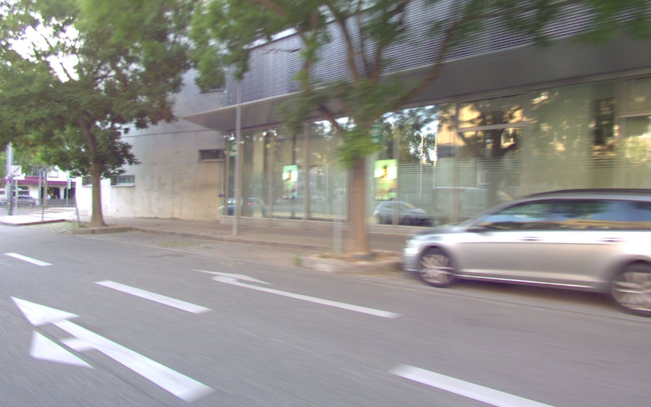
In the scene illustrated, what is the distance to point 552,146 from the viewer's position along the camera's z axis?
1064 cm

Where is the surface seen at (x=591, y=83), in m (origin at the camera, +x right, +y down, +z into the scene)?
(6.09, -2.67, 10.10)

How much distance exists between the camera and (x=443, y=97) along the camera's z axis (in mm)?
12021

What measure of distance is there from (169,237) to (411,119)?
9.41 metres

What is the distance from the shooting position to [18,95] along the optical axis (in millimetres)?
12433

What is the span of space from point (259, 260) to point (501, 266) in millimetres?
5440

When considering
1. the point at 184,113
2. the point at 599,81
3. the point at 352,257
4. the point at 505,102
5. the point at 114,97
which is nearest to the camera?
the point at 352,257

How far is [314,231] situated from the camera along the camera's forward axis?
14930mm

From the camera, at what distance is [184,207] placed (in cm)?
2050

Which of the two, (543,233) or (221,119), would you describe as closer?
(543,233)

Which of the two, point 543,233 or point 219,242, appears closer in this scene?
point 543,233

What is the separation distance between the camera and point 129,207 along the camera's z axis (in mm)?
22280

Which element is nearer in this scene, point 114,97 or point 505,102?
point 505,102

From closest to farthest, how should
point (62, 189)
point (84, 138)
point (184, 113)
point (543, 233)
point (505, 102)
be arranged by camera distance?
point (543, 233) → point (505, 102) → point (84, 138) → point (184, 113) → point (62, 189)

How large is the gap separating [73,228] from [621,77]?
20.7 m

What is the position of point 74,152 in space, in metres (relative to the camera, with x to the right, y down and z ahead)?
(-11.35, -2.23, 19.19)

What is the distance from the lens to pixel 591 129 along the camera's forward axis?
397 inches

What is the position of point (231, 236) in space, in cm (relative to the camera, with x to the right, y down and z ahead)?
(-306, 104, 1401)

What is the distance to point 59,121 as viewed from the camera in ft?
46.2

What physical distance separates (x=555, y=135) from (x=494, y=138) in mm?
3462

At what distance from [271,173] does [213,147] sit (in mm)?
3305

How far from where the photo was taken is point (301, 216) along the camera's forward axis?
52.3ft

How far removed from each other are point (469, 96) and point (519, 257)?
6.56 m
